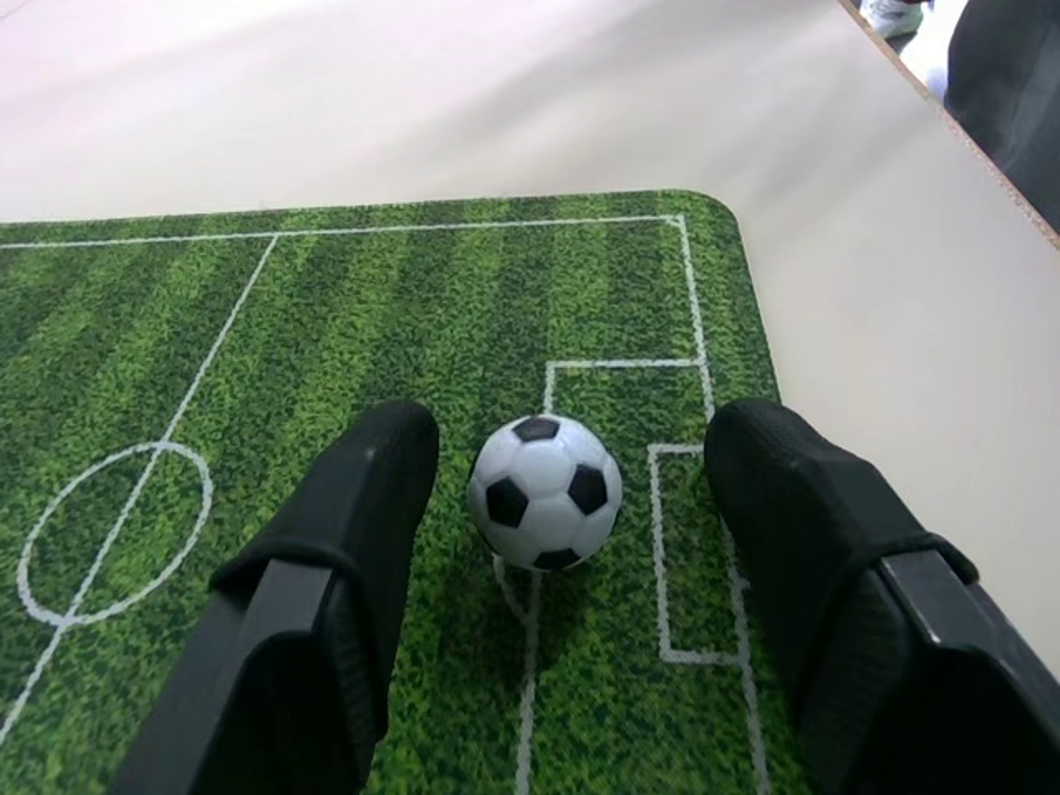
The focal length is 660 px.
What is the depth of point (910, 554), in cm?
6.3
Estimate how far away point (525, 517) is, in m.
0.095
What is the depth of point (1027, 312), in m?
0.135
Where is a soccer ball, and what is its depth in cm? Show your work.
Position in the image: (547, 479)
Opposite edges: (520, 565), (569, 419)
Span in the image = √((569 − 520)² + (565 − 419)²) = 154 px
Physical span ≈ 2.3 cm
Depth = focal length × physical span ÷ span in the image = 660 × 2.3 ÷ 154 = 9.9 cm
